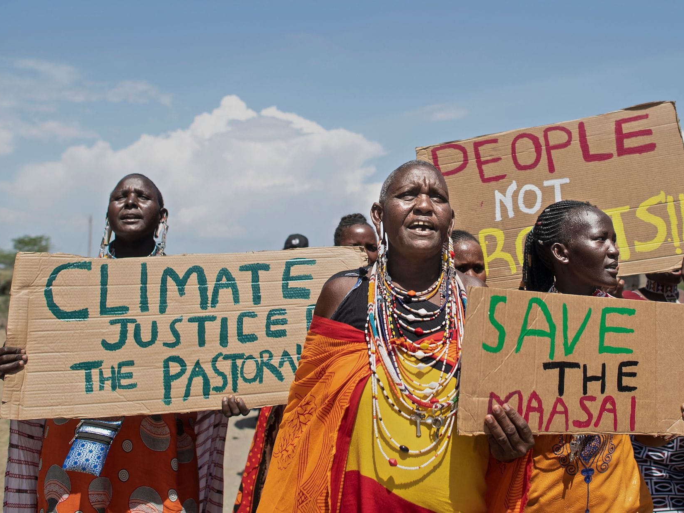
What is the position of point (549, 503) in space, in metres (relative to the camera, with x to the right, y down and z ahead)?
(0.71, 0.85, 2.16)

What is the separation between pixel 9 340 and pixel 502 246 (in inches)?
95.6

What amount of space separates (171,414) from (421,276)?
149cm

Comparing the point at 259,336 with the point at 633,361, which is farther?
the point at 259,336

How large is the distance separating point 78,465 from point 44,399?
35 centimetres

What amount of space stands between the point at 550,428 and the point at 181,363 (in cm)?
169

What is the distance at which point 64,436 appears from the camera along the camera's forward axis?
298 cm

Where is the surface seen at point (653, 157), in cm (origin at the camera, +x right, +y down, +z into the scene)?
(161, -51, 324)

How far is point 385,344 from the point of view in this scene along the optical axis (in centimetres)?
226

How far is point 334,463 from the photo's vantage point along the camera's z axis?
2.19 metres

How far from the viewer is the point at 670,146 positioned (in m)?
3.22

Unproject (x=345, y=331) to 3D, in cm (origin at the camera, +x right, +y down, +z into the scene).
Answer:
(1, 27, 230)

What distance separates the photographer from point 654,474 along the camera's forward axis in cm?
322

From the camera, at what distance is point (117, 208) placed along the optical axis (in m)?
3.31

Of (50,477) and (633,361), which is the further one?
(50,477)

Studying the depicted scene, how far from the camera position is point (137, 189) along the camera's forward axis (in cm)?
336

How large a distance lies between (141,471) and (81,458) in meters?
0.31

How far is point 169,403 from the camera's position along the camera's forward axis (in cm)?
291

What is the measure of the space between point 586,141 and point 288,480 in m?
2.30

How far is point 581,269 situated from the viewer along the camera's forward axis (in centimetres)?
241

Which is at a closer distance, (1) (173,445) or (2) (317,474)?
(2) (317,474)
